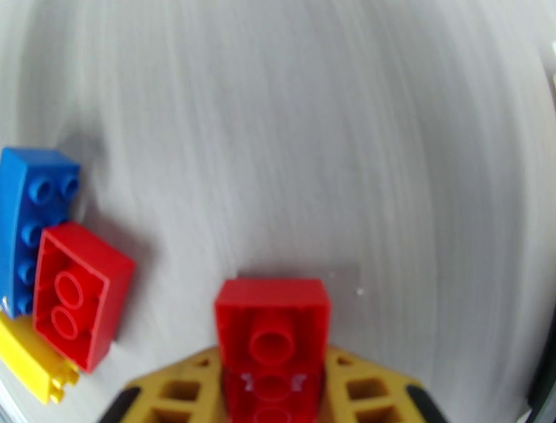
Tell me the distance from the viewpoint to the point at column 141, row 111. around 9 centimetres
Give the depth of the point at column 53, row 331 relative to the camera. around 8 centimetres
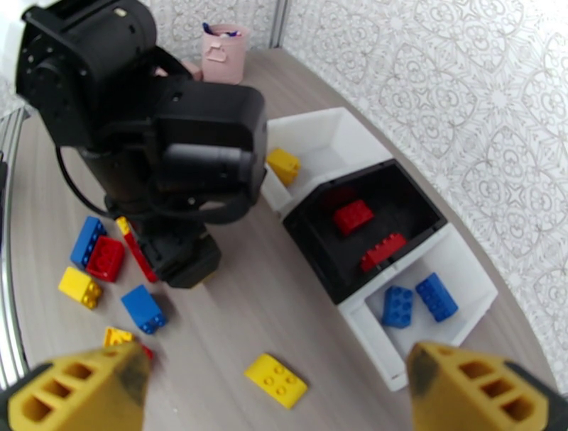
Tell me the distance from the viewpoint to the point at column 526, row 196. around 35 centimetres
Give the depth of the point at column 143, row 243 relative to the camera. around 23 centimetres
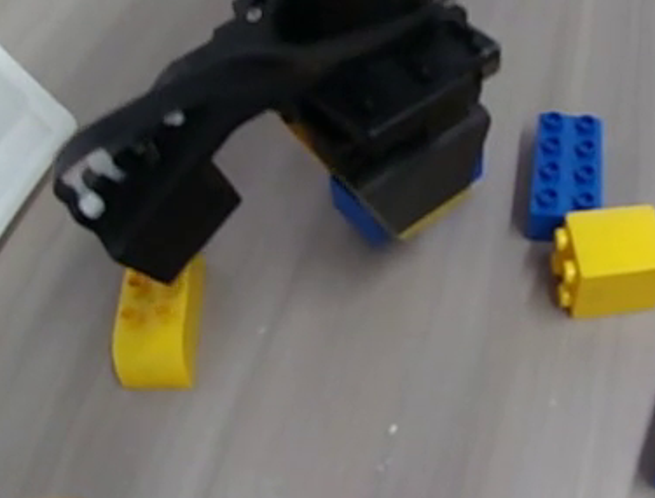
Tell me the distance from the viewpoint to the point at column 163, row 345. around 29 centimetres
Give the depth of the point at column 227, row 252 relative to the camera. around 34 centimetres
